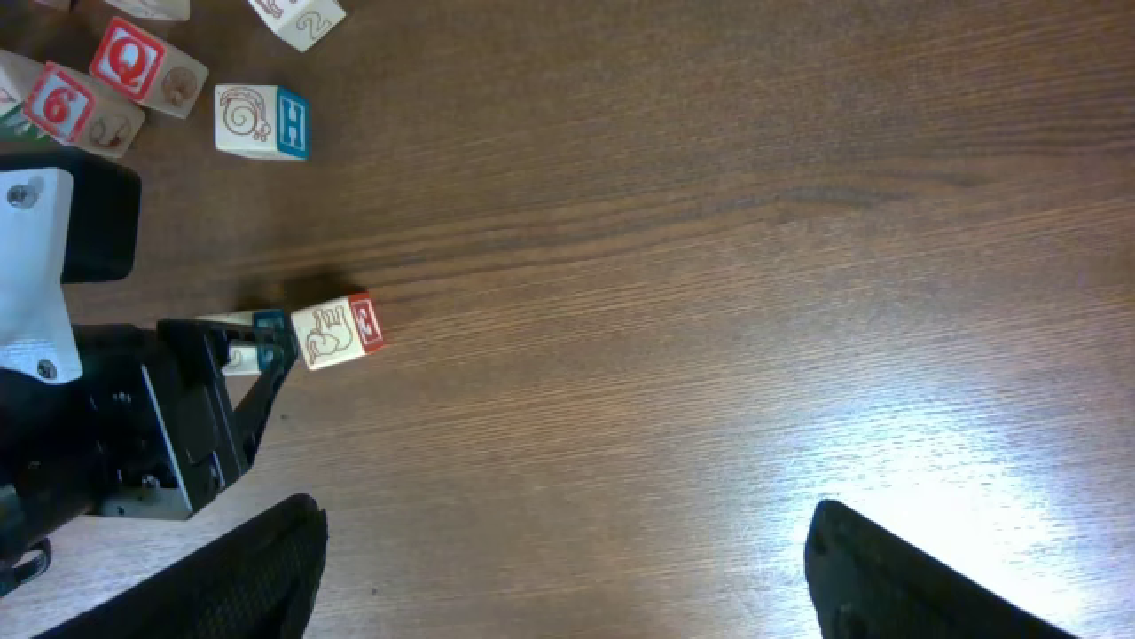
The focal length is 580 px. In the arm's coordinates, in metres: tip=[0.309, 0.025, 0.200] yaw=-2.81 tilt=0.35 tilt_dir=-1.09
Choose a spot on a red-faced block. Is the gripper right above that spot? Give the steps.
Red-faced block: pixel (144, 68)
Where the gripper would land: (585, 351)
Gap right in the picture ≈ -0.213 m
Gap up in the picture ≈ 0.138 m
Picture right, in the arm's axes = (cos(yaw), sin(yaw)) = (cos(-2.81), sin(-2.81)) = (-0.946, -0.326)
Picture up, in the arm's axes = (-sin(yaw), cos(yaw)) = (0.326, -0.946)
Move = gap right × picture right + gap up × picture up = -0.213 × (-0.946, -0.326) + 0.138 × (0.326, -0.946) = (0.246, -0.061) m
Goal = tip + move = (0.309, 0.025) + (0.246, -0.061) = (0.555, -0.036) m
Distance to move = √(0.246² + (-0.061)²) = 0.253 m
Lined up (within 0.02 m)? 0.253 ≥ 0.02, so no
